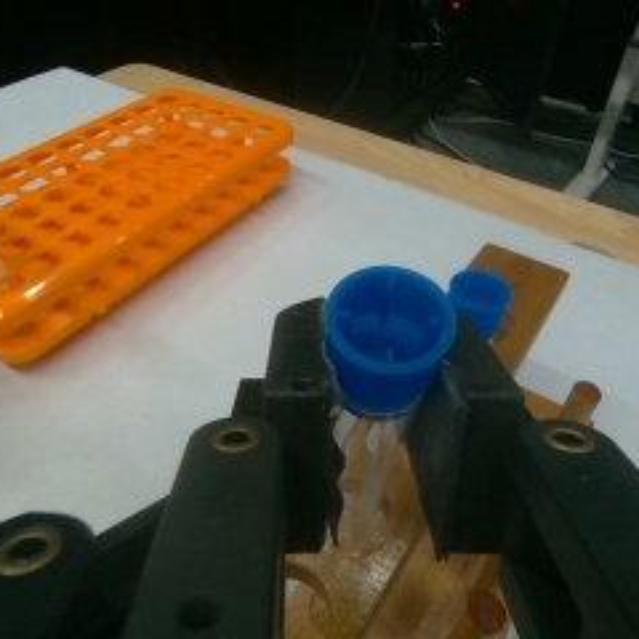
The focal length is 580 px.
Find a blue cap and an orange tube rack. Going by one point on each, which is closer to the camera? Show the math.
Blue cap: at (392, 315), depth ≈ 8.5 cm
Orange tube rack: at (102, 203), depth ≈ 32.6 cm
Comparison: 8.5 < 32.6
Answer: blue cap
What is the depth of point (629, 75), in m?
1.414
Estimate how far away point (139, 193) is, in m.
0.336
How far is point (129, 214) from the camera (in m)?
0.319
